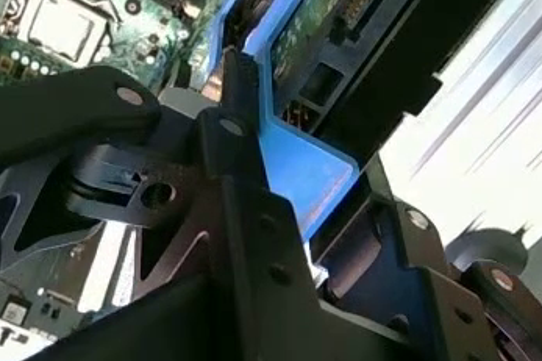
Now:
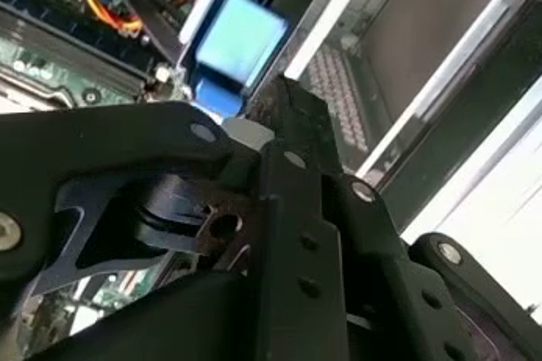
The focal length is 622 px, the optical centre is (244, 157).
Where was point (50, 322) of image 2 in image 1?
hidden
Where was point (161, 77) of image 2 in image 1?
out of view
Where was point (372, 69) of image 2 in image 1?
out of view
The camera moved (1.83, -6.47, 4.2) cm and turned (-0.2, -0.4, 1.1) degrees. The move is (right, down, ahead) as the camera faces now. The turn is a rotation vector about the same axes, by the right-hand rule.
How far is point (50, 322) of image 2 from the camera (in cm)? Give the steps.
In image 1: hidden, so can't triangulate
Depth by eye ≈ 43.5 cm
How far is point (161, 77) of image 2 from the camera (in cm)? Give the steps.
In image 1: out of view, so can't triangulate
Depth by eye ≈ 34.6 cm
